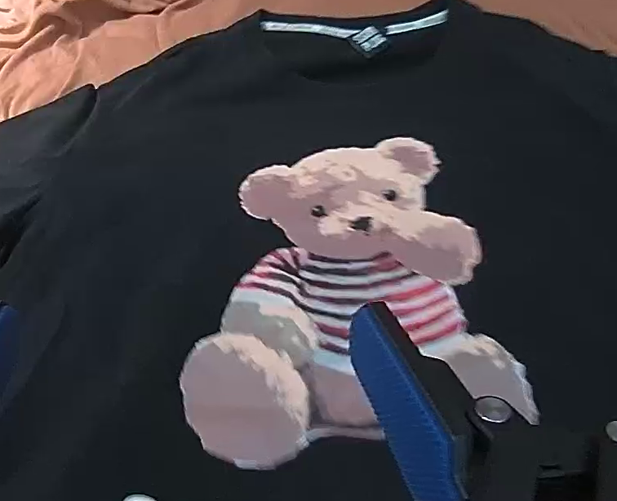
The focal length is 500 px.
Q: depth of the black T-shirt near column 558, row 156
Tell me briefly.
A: 0.338 meters, roughly.
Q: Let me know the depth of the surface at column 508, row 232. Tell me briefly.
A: Roughly 0.312 meters.
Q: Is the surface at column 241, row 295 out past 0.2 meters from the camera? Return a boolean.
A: true
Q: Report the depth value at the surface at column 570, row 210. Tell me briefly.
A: Looks like 0.311 meters.
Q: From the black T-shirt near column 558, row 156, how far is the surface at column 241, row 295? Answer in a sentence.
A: It's about 0.236 meters.
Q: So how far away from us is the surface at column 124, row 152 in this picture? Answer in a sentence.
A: The surface at column 124, row 152 sits about 0.404 meters away.
